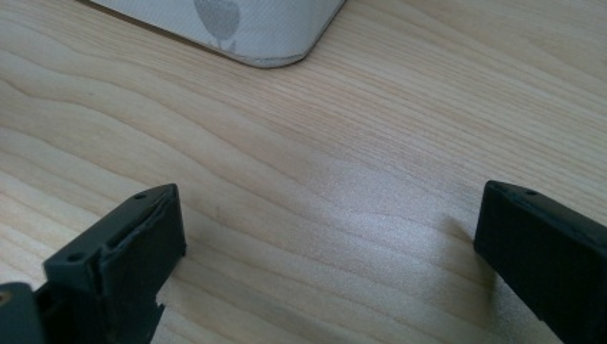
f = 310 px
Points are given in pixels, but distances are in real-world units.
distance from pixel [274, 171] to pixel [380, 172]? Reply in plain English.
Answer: My estimate is 3.7 cm.
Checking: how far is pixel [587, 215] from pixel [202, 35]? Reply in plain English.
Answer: That's roughly 15.1 cm.
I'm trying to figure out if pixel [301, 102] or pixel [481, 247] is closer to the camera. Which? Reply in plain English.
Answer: It's pixel [481, 247].
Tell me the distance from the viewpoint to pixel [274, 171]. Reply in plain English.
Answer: About 10.8 cm.
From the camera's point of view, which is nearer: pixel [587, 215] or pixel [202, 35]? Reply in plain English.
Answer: Pixel [587, 215] is nearer.
